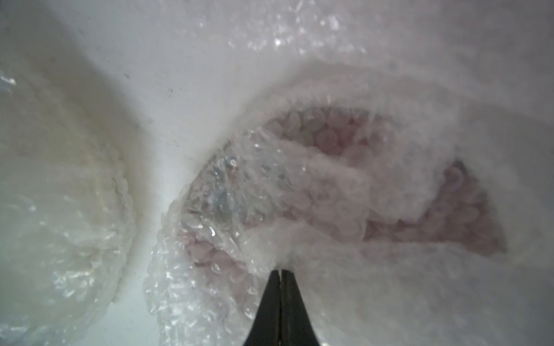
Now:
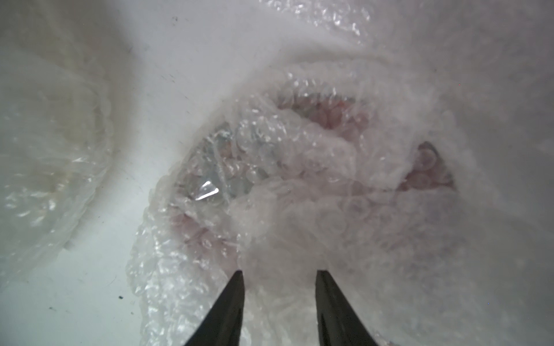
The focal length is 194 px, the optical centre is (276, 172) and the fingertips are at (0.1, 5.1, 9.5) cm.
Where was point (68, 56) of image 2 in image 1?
[86, 150]
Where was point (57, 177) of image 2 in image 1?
[92, 256]
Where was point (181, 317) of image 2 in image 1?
out of view
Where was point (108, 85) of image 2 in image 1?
[123, 165]
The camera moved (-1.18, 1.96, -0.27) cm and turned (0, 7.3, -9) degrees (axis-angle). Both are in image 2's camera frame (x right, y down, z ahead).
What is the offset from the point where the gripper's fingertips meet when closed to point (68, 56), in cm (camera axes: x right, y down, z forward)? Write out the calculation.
In image 1: (86, 150)
Lens distortion: small, but non-square pixels can throw off triangulation
Depth by eye ~ 8.5 cm
Right of the camera ~ -9.1 cm
Down from the camera ~ -4.7 cm
Offset = (right, down, depth) - fingertips = (-9.1, -4.7, 8.5) - (0.1, 5.1, 9.5) = (-9.2, -9.8, -1.0) cm
Between the fingers? no
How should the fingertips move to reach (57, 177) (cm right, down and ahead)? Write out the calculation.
In image 1: (92, 256)
Lens distortion: small, but non-square pixels can throw off triangulation
Depth by eye ~ 9.6 cm
Right of the camera = (x - centre x) * depth / focal length = (57 - 276) * 9.6 / 194 = -10.8 cm
Down from the camera = (y - centre y) * depth / focal length = (177 - 172) * 9.6 / 194 = 0.2 cm
Offset = (right, down, depth) - fingertips = (-10.8, 0.2, 9.6) - (0.1, 5.1, 9.5) = (-10.9, -4.9, 0.1) cm
Between the fingers? no
